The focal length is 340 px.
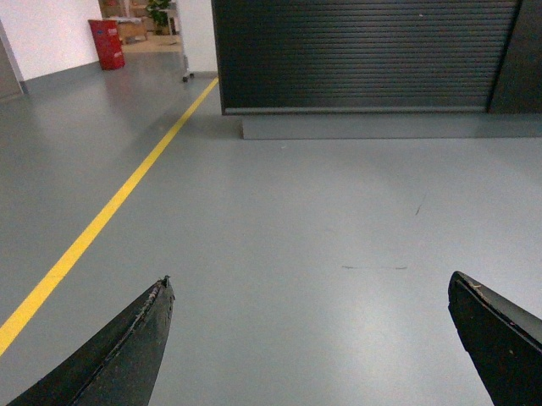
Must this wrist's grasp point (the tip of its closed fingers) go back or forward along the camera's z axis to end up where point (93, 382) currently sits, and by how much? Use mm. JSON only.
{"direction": "back", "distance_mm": 35}

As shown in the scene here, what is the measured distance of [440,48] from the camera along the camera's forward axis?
1.536 meters

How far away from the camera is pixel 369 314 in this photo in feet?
2.712

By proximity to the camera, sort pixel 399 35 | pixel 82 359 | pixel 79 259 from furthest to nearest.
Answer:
1. pixel 399 35
2. pixel 79 259
3. pixel 82 359

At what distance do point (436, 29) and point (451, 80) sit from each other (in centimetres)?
24.9

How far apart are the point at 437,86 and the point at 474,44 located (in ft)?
0.735

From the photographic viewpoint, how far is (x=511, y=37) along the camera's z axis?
1.515 metres

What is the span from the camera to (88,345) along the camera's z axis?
0.244 feet

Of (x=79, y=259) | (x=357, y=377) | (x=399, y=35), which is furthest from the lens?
(x=399, y=35)

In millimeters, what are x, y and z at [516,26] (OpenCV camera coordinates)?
(1039, -806, 1490)

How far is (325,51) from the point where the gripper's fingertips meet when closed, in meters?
1.624

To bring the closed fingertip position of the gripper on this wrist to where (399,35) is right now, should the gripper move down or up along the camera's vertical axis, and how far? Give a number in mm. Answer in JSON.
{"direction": "up", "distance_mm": 800}

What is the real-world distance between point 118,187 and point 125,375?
57.60 inches

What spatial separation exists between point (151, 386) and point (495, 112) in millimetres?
2005

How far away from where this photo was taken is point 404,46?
60.17 inches

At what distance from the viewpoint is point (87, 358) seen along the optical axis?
0.070 metres

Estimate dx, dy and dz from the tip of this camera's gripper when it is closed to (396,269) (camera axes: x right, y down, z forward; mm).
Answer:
(322, 147, 861)

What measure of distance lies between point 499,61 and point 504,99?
187mm

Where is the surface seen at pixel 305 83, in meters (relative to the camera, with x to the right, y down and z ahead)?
(0.121, -0.596, 1.600)

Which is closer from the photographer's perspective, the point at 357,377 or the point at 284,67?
the point at 357,377

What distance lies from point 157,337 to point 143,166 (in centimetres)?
160.4

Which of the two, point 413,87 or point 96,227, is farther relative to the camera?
point 413,87

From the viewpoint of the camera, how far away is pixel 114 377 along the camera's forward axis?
7.1 centimetres

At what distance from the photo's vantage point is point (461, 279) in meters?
0.094

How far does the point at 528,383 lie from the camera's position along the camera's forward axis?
0.072 m

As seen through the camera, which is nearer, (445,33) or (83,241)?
(83,241)

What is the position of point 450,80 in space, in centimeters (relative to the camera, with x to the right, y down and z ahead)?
(80.7, -61.3, 160.5)
